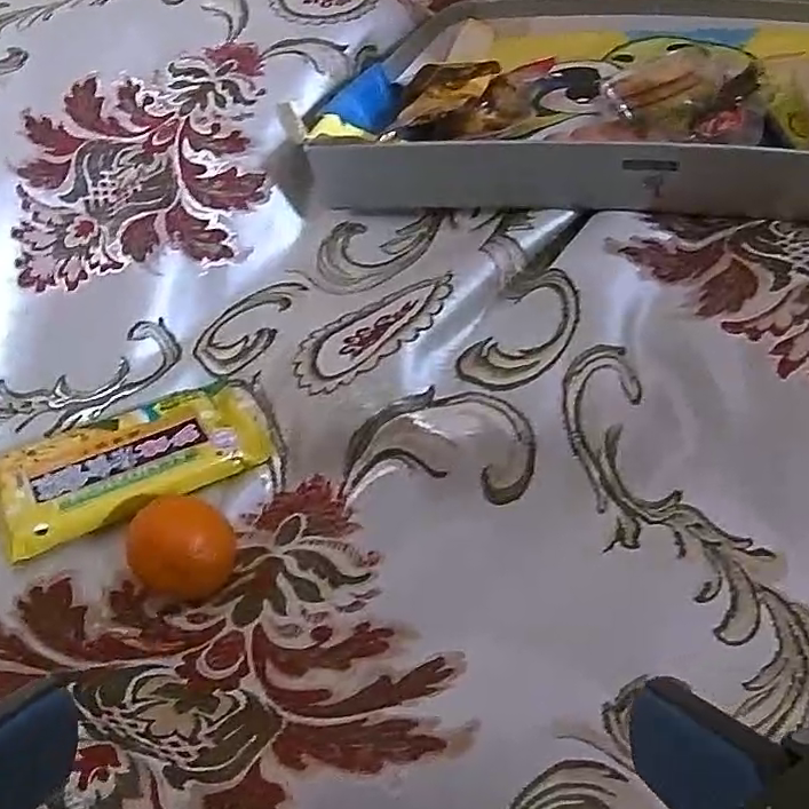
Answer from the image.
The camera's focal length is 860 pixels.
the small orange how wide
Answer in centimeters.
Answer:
3.8 centimetres
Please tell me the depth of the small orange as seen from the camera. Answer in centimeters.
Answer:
28.0 centimetres
